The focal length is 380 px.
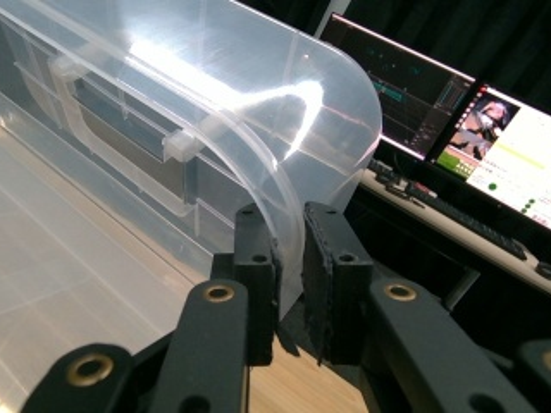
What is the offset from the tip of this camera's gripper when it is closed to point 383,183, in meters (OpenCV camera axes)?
(0.355, -0.084, 1.159)

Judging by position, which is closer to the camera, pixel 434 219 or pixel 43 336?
pixel 43 336

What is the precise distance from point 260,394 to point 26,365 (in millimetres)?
254

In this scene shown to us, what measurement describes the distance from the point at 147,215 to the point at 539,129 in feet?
5.138

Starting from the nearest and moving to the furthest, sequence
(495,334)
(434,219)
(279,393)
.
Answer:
(279,393) → (434,219) → (495,334)

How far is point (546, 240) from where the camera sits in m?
1.504

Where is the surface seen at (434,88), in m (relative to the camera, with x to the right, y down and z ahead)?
(0.612, -0.455, 1.476)

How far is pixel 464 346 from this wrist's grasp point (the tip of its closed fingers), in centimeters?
6.3

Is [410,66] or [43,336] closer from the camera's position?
[43,336]

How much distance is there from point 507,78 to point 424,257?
0.884 m

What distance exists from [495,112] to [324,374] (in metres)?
1.344

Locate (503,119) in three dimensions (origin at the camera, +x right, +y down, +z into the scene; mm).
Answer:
(835, -319, 1415)

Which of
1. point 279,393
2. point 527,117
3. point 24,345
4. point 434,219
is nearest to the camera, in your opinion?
point 24,345

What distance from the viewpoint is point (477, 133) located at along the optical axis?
1.451m

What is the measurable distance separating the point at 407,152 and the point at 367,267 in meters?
1.580

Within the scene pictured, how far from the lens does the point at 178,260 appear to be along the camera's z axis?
0.721 feet

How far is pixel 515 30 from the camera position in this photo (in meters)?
1.540

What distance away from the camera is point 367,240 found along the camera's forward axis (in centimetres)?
197.3

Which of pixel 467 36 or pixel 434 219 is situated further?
pixel 467 36

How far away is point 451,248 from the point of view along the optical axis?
3.404 ft

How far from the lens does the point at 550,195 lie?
4.613 ft

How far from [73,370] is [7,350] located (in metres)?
0.165

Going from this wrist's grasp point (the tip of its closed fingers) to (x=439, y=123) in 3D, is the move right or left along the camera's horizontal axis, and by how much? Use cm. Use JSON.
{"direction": "right", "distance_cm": 63.5}

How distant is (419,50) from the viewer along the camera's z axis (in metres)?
1.473

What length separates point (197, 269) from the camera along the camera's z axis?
0.718ft

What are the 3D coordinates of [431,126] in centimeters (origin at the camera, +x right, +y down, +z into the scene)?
(61.0, -31.5, 150.4)

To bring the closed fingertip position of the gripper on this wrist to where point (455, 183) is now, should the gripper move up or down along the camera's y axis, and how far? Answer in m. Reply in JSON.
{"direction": "up", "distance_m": 0.099}
